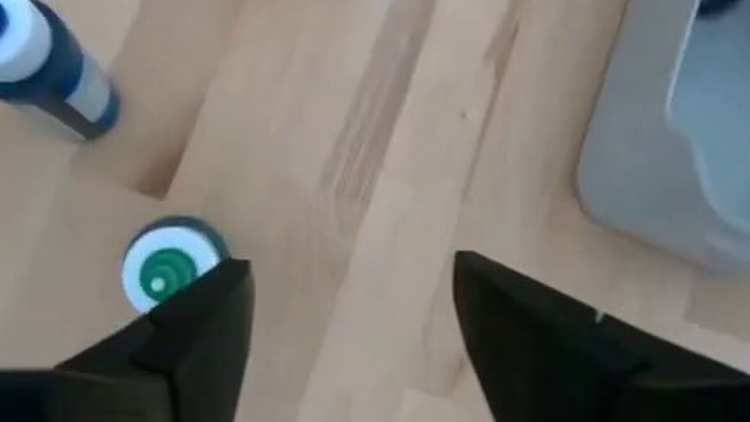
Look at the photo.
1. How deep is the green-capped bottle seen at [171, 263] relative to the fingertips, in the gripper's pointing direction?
26 mm
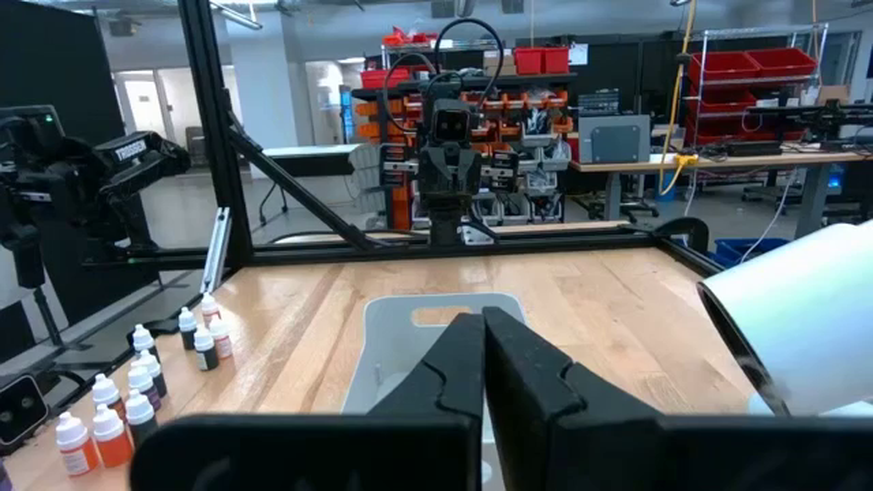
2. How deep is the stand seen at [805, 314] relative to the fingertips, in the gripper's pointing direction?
138 mm
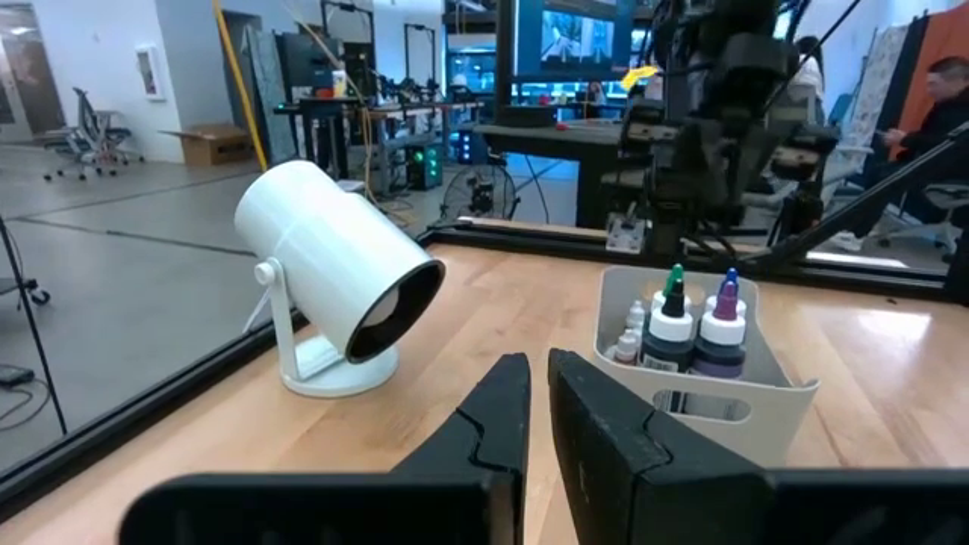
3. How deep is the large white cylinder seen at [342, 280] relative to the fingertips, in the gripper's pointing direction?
246 mm
